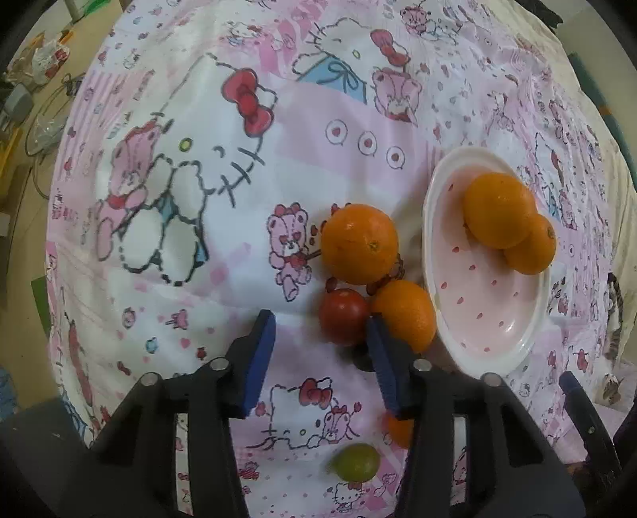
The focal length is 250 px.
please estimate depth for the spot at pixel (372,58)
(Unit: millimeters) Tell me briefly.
Depth: 155mm.

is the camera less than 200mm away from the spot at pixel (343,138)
yep

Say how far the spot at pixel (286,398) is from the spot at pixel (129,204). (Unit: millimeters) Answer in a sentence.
It comes to 139mm.

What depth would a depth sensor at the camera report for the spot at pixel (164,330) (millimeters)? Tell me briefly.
Close to 102mm.

